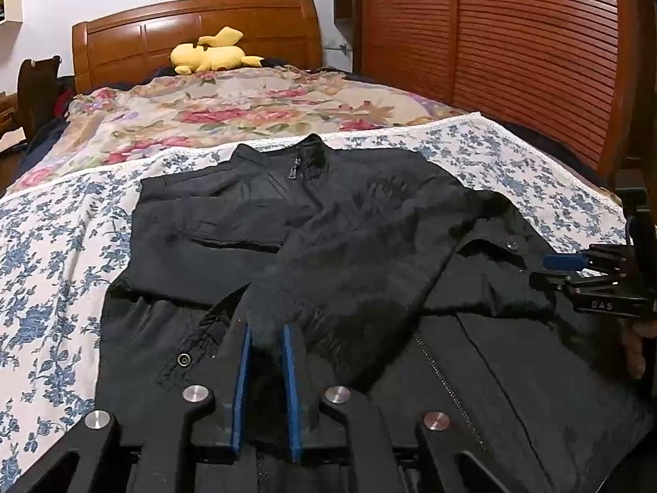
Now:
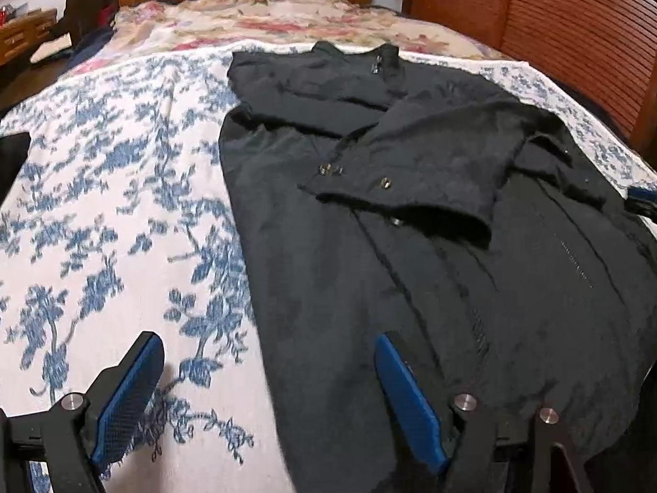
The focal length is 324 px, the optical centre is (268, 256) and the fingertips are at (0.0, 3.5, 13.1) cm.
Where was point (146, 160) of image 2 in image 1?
[46, 336]
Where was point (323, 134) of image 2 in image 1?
[196, 306]
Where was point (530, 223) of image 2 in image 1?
[422, 398]
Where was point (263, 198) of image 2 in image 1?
[125, 401]
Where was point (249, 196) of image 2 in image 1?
[114, 398]
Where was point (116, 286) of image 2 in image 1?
[18, 475]
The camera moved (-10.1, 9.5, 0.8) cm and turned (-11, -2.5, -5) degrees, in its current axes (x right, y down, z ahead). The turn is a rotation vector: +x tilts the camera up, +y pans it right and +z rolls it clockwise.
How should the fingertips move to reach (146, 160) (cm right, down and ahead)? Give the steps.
Match in image 1: (46, 336)
Lens distortion: too large to triangulate
Estimated depth ≈ 26.6 cm
Right of the camera ≈ -10.9 cm
Down from the camera ≈ -8.6 cm
Offset = (right, down, depth) - fingertips = (-10.9, -8.6, 26.6) - (0.0, 3.5, 13.1) = (-10.9, -12.1, 13.5) cm
If I closed now, would that point be between the fingertips? no
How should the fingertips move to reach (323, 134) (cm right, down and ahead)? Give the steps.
Match in image 1: (196, 306)
Lens distortion: small
With the camera's turn undone = (196, 306) rotated by (11, 2.5, 5) degrees = (210, 238)
Parallax in x = 210 - 323 = -113 px
Pixels from centre = 210 - 268 = -58 px
Depth = (focal length · move right - pixels from centre · move ahead) / parallax = (324 · (-10.1) - (-58) · 0.8) / (-113) = (-3272.4 - (-46.4)) / (-113) = -3226 / (-113) = 28.5 cm
Right of the camera ≈ 5.2 cm
Down from the camera ≈ -11.4 cm
Offset = (right, down, depth) - fingertips = (5.2, -11.4, 28.5) - (0.0, 3.5, 13.1) = (5.2, -14.9, 15.4) cm
If I closed now, would that point be between the fingertips? no
